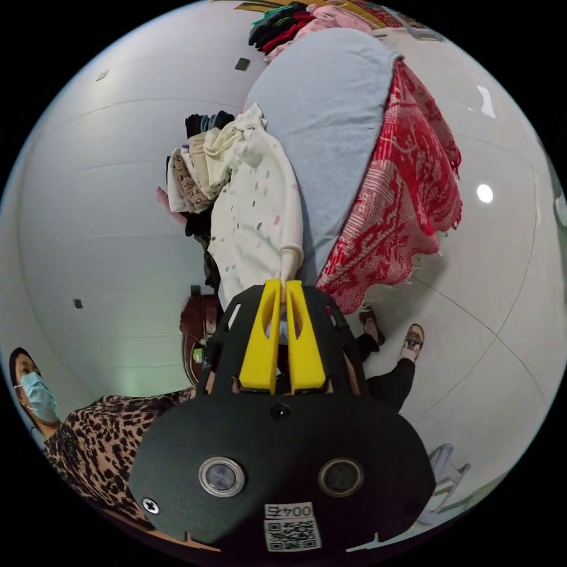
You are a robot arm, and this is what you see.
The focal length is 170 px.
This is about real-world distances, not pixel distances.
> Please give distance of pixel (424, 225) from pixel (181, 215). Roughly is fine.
116 cm
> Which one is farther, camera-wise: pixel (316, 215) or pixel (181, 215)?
pixel (181, 215)
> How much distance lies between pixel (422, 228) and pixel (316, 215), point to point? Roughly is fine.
21 cm
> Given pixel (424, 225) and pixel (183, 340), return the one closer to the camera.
pixel (424, 225)
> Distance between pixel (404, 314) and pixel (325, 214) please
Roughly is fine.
90 cm
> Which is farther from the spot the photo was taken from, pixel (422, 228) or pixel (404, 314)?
pixel (404, 314)
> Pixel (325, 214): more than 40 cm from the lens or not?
nope
